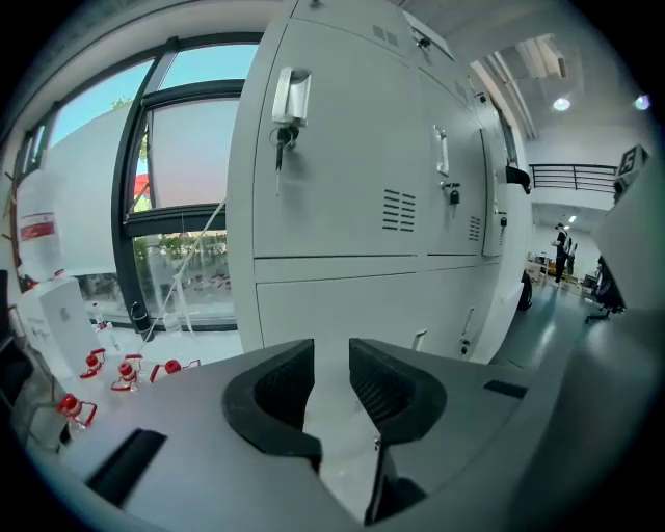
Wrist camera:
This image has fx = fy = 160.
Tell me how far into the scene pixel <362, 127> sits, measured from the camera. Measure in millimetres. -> 185 millimetres
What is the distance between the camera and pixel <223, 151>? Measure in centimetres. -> 75.1 centimetres
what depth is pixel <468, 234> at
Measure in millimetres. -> 333 millimetres
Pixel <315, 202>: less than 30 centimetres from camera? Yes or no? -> yes
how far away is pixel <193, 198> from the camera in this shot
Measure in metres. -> 0.759 metres
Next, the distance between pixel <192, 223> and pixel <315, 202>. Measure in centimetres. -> 89.9 centimetres
